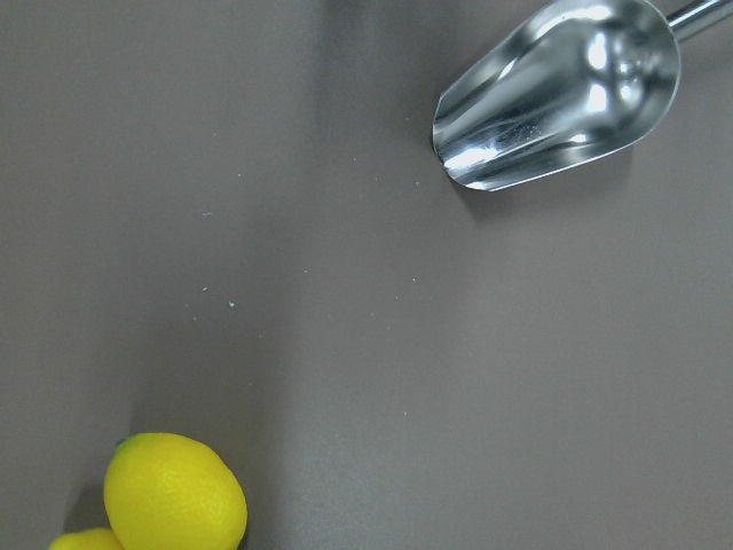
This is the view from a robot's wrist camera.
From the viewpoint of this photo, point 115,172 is 334 millimeters away.
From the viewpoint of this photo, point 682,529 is 346 millimeters away.
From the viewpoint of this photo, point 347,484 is 337 millimeters away.
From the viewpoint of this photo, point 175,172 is 336 millimeters away.
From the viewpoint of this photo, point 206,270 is 336 millimeters away.
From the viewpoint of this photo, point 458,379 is 341 millimeters away.
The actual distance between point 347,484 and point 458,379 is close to 97 millimeters.
